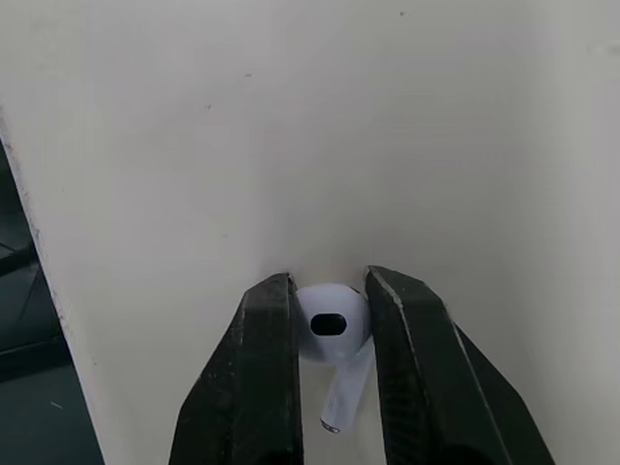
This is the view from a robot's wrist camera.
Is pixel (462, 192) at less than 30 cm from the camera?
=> yes
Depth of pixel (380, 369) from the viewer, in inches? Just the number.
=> 3.3
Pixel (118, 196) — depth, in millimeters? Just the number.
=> 101
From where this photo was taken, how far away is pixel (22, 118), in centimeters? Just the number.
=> 9.7
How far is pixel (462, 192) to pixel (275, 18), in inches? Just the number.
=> 1.9
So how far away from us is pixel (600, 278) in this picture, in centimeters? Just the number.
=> 11.1
